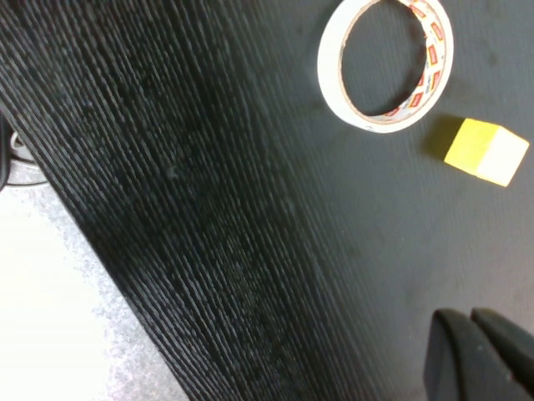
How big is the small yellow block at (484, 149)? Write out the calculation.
True span ≈ 5.2 cm
Opposite edges: (457, 136), (518, 166)
Span in the image = √((518 − 457)² + (166 − 136)²) = 68 px
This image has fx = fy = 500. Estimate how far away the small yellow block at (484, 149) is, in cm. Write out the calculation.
Depth = focal length × true span ÷ span in the image = 500 × 5.2 ÷ 68 = 38.2 cm
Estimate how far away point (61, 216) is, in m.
0.964
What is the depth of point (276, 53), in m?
0.336
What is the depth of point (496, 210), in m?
0.462
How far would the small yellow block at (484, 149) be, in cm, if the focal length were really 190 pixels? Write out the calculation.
Depth = focal length × true span ÷ span in the image = 190 × 5.2 ÷ 68 = 14.5 cm
